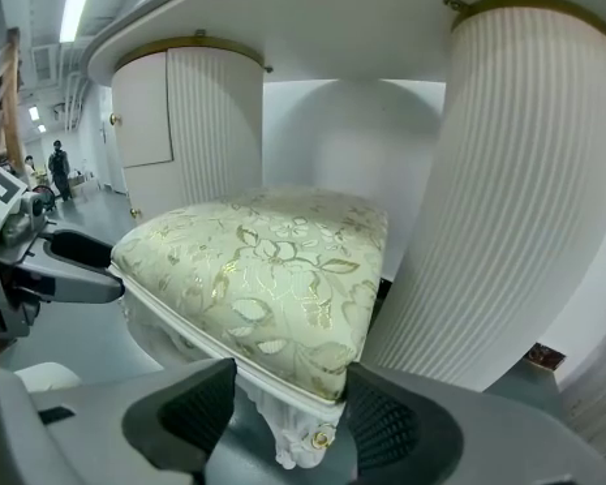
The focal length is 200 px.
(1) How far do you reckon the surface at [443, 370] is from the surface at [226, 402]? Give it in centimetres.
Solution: 44.5
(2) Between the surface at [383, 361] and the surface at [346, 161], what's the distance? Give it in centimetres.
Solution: 69.9
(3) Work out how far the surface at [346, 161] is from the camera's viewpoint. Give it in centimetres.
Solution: 75.9
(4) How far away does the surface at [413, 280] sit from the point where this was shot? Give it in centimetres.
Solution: 34.3
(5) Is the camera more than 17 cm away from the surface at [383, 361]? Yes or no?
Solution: yes
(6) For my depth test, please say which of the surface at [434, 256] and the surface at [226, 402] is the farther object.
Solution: surface at [434, 256]
